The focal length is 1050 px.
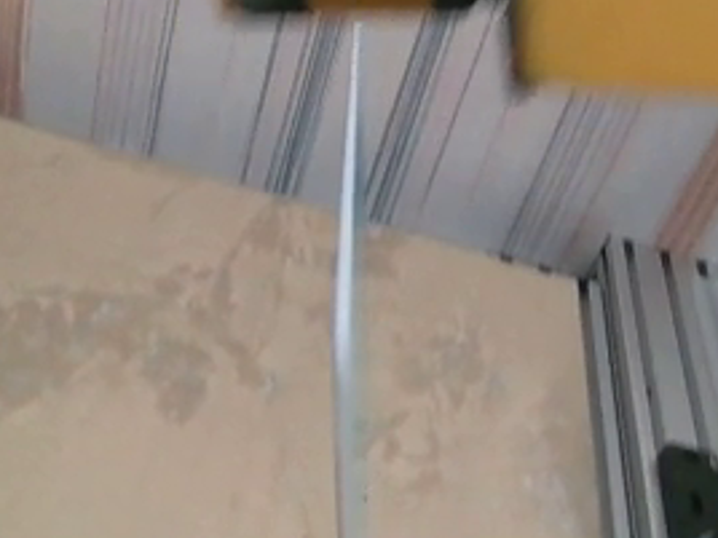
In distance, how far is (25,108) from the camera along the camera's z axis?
79.0 centimetres

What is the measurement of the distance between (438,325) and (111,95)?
1.008 ft

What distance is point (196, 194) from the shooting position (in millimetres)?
710

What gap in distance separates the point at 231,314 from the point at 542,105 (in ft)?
0.914

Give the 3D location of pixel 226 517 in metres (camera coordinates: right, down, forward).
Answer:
(-0.065, 0.122, 0.516)

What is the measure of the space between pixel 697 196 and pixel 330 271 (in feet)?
0.953

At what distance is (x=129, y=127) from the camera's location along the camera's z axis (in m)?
0.791

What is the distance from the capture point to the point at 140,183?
70.1 centimetres

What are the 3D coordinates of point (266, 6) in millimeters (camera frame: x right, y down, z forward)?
(-14, -39, 154)

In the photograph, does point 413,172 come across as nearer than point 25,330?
No

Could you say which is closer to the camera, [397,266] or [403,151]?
[397,266]

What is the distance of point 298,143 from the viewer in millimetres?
783

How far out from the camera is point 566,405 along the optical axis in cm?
64.6

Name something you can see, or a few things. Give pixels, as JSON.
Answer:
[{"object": "credit card", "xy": [352, 370]}]

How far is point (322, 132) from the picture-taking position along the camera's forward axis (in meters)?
0.776

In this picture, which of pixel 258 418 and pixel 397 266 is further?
pixel 397 266

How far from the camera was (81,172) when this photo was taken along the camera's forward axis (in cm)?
69.2

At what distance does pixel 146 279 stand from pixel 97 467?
14.5cm
